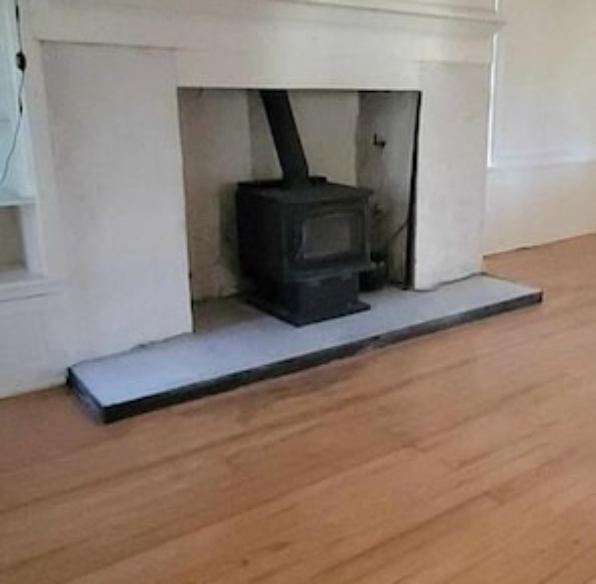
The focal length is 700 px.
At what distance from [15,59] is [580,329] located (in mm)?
3216

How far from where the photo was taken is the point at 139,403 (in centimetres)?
310

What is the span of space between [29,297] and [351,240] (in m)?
1.72

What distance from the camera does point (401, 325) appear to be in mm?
3911

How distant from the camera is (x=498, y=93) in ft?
18.4

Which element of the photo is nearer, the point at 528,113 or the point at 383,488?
the point at 383,488

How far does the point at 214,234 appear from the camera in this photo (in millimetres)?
4374

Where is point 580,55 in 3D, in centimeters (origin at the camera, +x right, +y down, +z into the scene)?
(258, -215, 606)

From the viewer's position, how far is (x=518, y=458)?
2.58m

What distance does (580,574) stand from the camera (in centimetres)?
191

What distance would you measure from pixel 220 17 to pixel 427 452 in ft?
7.52

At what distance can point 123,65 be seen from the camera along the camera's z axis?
330 cm

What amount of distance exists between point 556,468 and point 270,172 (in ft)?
8.76

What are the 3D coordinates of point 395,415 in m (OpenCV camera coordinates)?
(0.44, 0.54, 2.99)

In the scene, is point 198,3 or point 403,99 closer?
point 198,3

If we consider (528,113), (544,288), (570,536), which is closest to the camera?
(570,536)

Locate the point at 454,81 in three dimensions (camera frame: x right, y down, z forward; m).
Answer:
(1.01, -1.34, 4.37)

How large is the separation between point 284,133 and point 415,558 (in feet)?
8.76

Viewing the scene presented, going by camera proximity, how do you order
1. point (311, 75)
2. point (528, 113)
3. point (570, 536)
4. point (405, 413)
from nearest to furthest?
point (570, 536)
point (405, 413)
point (311, 75)
point (528, 113)

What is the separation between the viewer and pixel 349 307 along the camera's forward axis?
13.4 ft

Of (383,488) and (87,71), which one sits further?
(87,71)

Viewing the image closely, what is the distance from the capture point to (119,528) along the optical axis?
230 centimetres

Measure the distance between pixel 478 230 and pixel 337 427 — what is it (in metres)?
2.37
